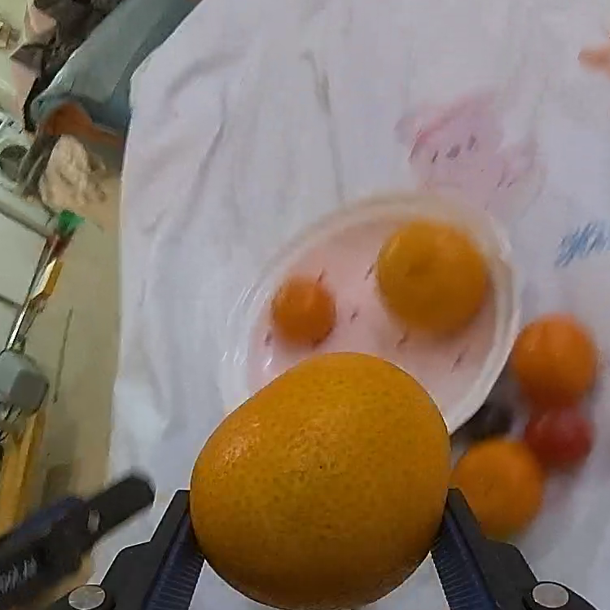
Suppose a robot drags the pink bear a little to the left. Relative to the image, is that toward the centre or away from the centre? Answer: toward the centre
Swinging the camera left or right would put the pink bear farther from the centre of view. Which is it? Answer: left
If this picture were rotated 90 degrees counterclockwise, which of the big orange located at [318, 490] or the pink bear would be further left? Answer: the pink bear
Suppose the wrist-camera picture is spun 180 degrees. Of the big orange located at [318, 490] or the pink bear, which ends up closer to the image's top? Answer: the big orange
